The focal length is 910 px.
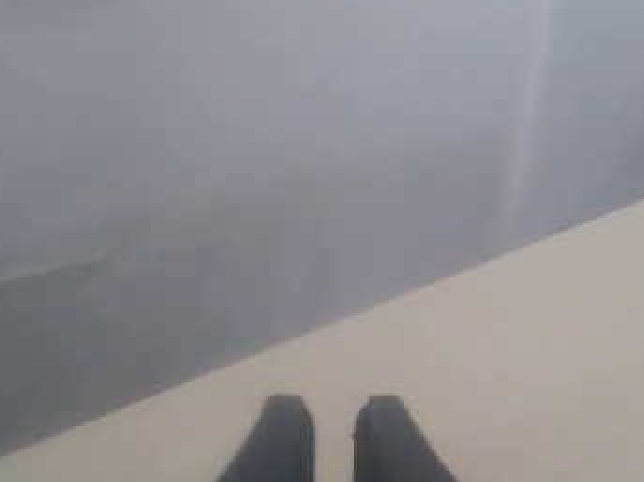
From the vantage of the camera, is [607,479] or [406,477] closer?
[406,477]

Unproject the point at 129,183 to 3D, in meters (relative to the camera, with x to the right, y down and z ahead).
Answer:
(-0.179, -0.054, 0.857)

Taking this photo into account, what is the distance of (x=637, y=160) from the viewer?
1.233m

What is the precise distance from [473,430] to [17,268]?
1.507ft

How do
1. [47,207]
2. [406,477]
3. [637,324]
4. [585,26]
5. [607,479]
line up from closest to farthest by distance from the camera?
1. [406,477]
2. [607,479]
3. [637,324]
4. [47,207]
5. [585,26]

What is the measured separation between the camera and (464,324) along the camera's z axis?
71.2cm

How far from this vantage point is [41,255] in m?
0.859

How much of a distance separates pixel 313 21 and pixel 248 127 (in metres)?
0.119

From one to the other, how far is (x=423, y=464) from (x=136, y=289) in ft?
2.831

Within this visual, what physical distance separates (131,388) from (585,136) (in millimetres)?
626

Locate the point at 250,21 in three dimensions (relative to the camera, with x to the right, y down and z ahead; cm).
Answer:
(-6.4, -19.5, 81.6)

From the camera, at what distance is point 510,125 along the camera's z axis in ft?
3.474

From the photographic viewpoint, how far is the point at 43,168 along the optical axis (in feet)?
2.648

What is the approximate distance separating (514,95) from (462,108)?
2.81 inches

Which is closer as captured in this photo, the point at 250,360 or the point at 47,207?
the point at 250,360

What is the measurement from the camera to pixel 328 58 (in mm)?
879

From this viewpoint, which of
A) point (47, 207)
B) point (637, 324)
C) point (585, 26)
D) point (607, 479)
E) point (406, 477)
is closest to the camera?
point (406, 477)

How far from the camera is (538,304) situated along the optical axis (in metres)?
0.736

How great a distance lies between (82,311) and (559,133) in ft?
1.956

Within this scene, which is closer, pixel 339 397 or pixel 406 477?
pixel 406 477

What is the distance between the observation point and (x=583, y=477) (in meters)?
0.598

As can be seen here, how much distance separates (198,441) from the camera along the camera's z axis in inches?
23.66

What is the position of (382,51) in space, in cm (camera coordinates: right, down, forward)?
(6.0, -18.8, 90.5)
